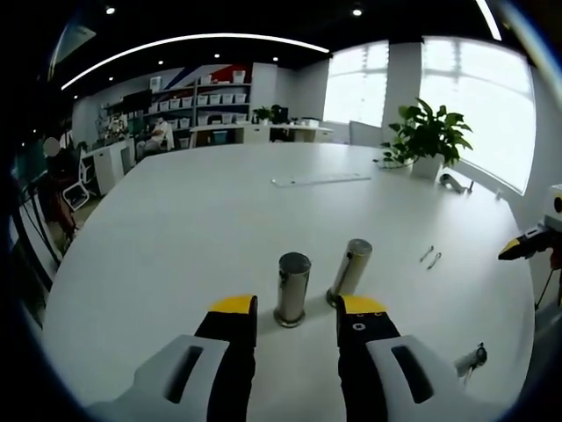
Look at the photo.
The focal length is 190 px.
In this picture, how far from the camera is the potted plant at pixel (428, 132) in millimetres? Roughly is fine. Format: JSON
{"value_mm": 583}
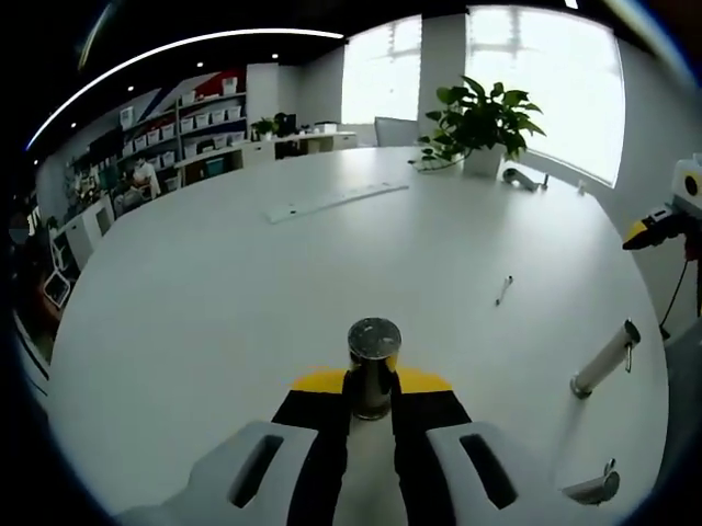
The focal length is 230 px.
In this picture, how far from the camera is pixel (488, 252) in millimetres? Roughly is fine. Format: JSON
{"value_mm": 261}
